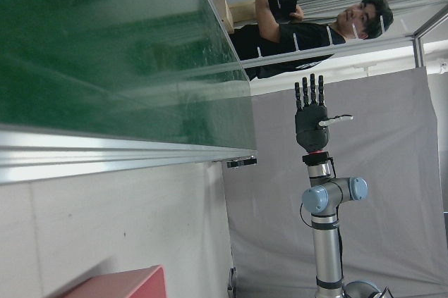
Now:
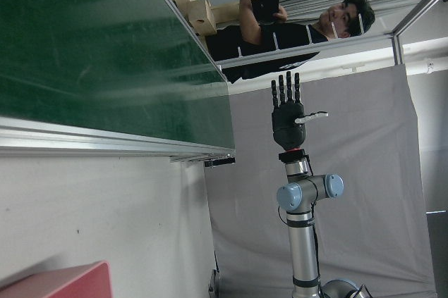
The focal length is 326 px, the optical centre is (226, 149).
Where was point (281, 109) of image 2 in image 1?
[304, 111]
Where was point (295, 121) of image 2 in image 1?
[319, 124]
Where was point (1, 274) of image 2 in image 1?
[66, 278]
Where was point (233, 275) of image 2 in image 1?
[249, 273]
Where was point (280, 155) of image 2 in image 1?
[303, 157]
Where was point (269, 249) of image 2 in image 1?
[286, 249]
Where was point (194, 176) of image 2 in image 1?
[214, 175]
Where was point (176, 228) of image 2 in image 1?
[201, 228]
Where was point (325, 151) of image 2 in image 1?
[344, 152]
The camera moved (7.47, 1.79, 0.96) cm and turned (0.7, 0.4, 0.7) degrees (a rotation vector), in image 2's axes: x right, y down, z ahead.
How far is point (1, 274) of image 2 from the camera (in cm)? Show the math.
Match in image 1: (66, 278)
Lens distortion: small
Without the rotation = (66, 278) rotated by (-0.7, -0.4, -0.7) degrees = (64, 285)
Disparity in x = 64 - 1 = 63 px
Pixels from centre = 64 - 226 = -162 px
Depth = (focal length * move right - pixels from centre * move ahead) / disparity = (326 * 7.47 - (-162) * 0.96) / 63 = (2435.22 - (-155.52)) / 63 = 2590.74 / 63 = 41.1 cm
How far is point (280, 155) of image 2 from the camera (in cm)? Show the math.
Match in image 1: (303, 157)
Lens distortion: small
Without the rotation = (303, 157) rotated by (-0.7, -0.4, -0.7) degrees = (301, 160)
Disparity in x = 301 - 280 = 21 px
Pixels from centre = 301 - 226 = 75 px
Depth = (focal length * move right - pixels from centre * move ahead) / disparity = (326 * 7.47 - 75 * 0.96) / 21 = (2435.22 - 72) / 21 = 2363.22 / 21 = 112.5 cm
